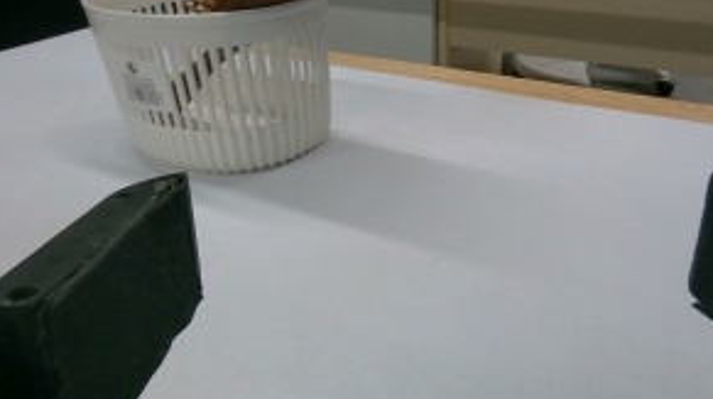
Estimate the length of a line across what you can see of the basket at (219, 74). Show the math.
Real size ~ 13.1 cm
Edge pixels: (109, 72), (327, 72)
Apparent size = 327 - 109 = 218 px
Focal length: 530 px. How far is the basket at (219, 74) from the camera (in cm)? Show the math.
Distance from the camera = focal length * real size / apparent size = 530 * 13.1 / 218 = 31.8 cm
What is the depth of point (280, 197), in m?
0.309
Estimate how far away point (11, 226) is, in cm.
29.0
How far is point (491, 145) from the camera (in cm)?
35.7
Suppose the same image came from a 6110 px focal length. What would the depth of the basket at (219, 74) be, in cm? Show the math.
Distance from the camera = focal length * real size / apparent size = 6110 * 13.1 / 218 = 367.2 cm
